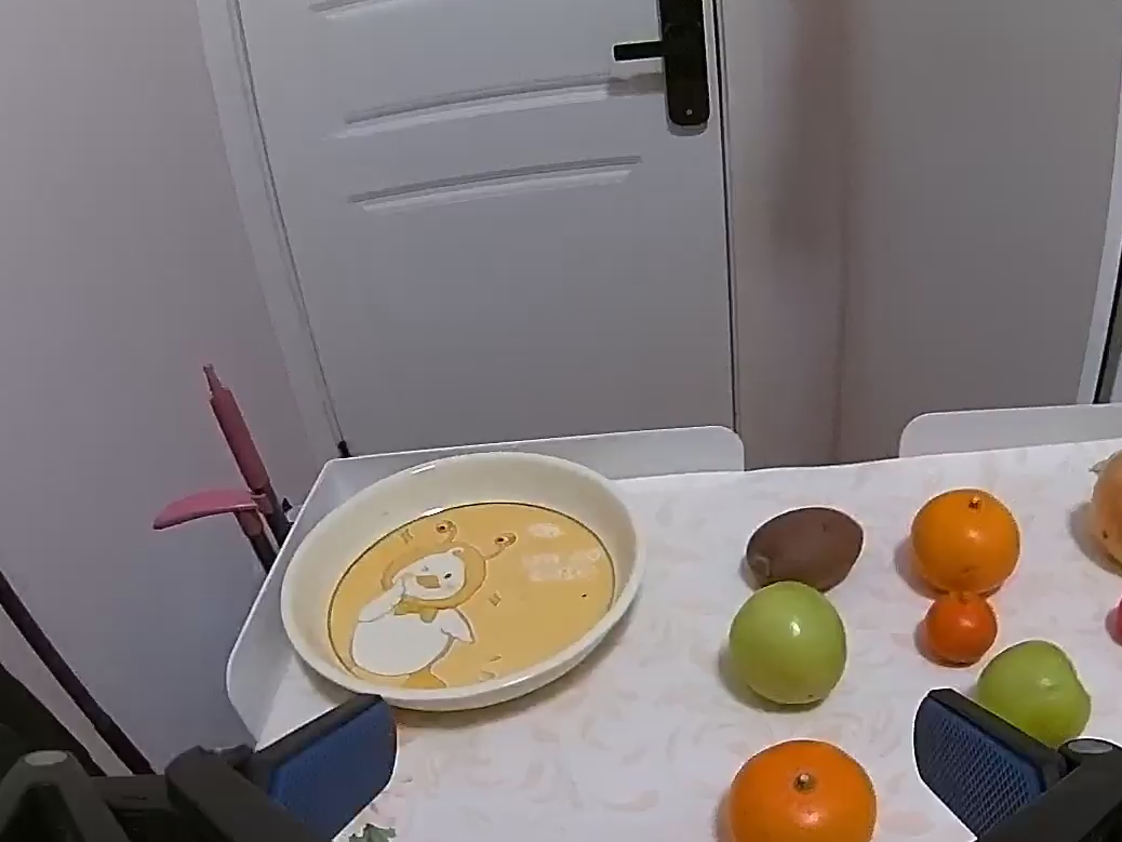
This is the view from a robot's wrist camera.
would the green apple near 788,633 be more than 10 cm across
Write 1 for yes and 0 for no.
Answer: 0
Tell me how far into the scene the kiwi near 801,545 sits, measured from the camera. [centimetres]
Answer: 42 cm
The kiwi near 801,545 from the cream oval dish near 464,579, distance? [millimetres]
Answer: 190 mm
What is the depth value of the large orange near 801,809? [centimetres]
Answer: 28 cm
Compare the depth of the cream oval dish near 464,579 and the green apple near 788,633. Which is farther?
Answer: The cream oval dish
